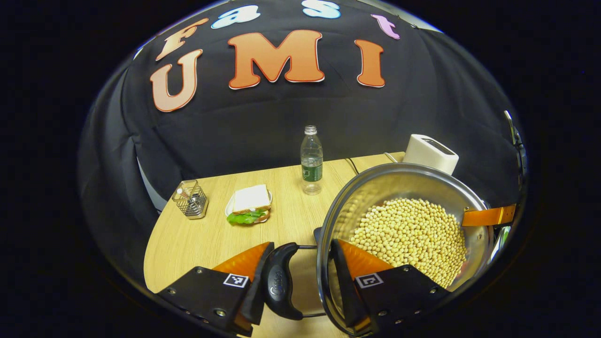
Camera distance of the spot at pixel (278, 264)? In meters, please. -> about 0.096 meters
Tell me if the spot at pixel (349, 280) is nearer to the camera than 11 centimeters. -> yep
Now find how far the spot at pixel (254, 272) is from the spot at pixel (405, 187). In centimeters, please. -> about 23.0 centimeters
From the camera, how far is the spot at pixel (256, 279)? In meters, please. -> about 0.069 meters
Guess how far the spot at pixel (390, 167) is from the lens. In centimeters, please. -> about 17.3 centimeters
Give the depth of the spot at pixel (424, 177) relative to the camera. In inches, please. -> about 6.7 inches
